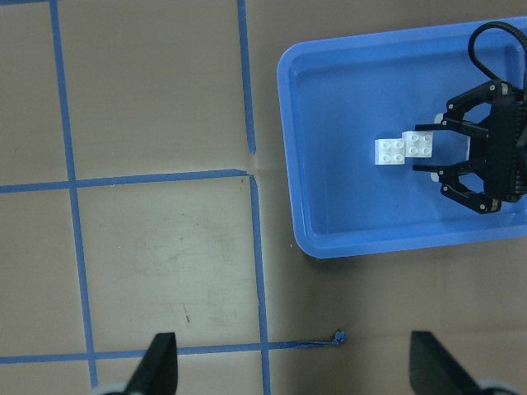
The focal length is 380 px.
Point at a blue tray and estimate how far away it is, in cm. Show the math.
Location: (352, 90)
Edges: (389, 32), (414, 247)
Size in pixels = sqrt((414 - 389)**2 + (247 - 32)**2) = 216 px
True size ~ 26.2 cm
Distance from the camera = focal length * true size / size in pixels = 380 * 26.2 / 216 = 46.1 cm
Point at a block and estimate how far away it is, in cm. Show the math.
Location: (389, 148)
Edges: (375, 151), (404, 151)
Size in pixels = 404 - 375 = 29 px
True size ~ 3.6 cm
Distance from the camera = focal length * true size / size in pixels = 380 * 3.6 / 29 = 47.2 cm
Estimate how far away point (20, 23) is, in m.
0.490
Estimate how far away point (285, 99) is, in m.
0.462
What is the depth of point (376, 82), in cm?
48.8
